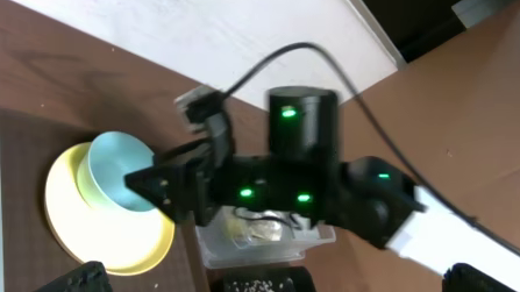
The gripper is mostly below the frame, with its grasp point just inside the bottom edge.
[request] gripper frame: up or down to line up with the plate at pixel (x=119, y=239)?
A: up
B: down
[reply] B
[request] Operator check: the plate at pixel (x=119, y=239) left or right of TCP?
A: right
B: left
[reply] B
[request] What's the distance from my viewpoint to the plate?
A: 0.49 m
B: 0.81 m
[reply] A
